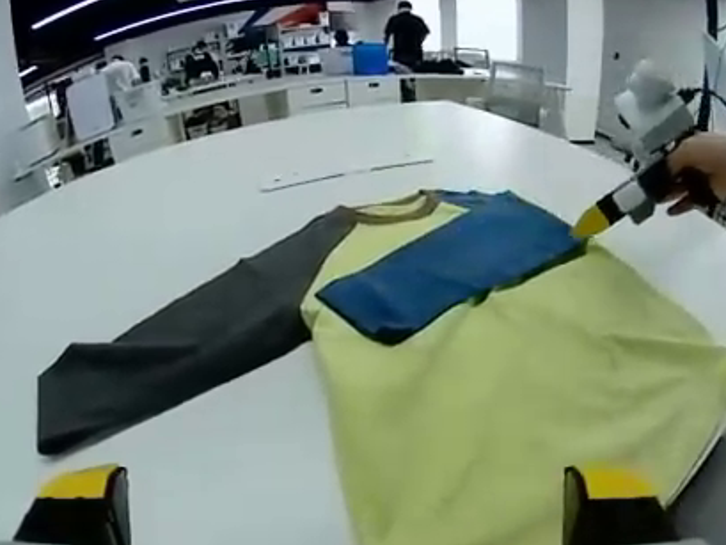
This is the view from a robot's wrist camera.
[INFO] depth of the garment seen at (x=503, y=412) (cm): 21.5
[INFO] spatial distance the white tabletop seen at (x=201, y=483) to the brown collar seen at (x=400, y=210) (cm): 35.8
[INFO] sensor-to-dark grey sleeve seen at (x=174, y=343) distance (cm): 26.8
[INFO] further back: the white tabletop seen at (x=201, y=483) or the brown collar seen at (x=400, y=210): brown collar
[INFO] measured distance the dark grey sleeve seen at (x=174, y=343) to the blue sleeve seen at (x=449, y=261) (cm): 24.7
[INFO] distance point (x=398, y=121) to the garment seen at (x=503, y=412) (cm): 83.3
